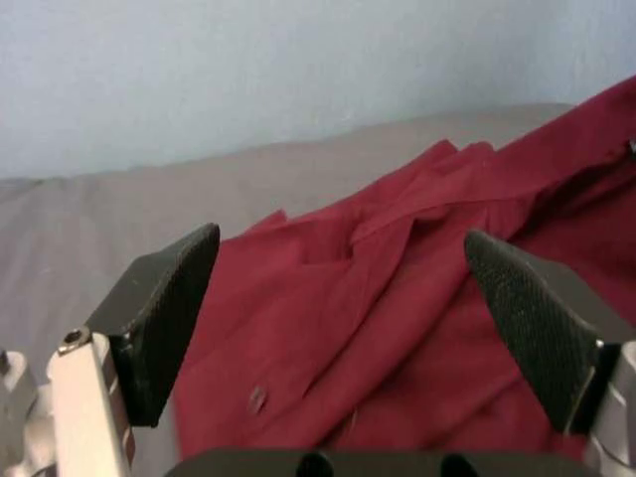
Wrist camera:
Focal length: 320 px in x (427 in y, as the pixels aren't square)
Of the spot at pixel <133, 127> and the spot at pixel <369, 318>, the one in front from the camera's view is the spot at pixel <369, 318>.
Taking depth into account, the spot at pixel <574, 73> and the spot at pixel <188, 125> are 75.1 centimetres apart.
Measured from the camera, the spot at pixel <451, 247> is 27.1 centimetres away.
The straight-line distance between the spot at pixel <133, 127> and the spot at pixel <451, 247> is 49.3 centimetres.
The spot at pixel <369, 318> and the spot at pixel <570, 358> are 16.3 centimetres apart.
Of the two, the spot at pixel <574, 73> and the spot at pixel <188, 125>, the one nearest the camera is the spot at pixel <188, 125>.
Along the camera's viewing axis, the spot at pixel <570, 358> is 8.0 centimetres out.
